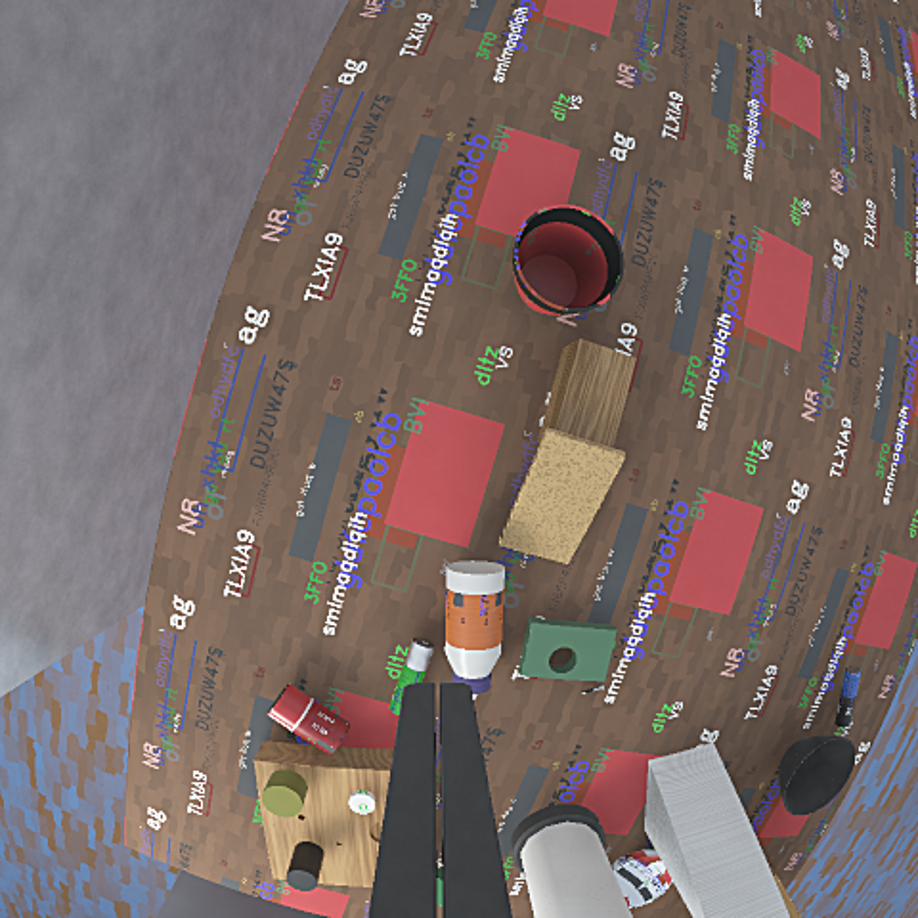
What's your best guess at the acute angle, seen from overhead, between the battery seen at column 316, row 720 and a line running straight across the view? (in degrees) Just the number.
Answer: 36
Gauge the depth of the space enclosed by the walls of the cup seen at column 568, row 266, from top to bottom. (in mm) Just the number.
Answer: 68
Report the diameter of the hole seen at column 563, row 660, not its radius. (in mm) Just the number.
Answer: 23
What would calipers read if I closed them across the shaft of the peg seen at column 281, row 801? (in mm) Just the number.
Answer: 34
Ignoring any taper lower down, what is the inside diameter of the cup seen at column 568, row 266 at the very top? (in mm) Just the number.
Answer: 72
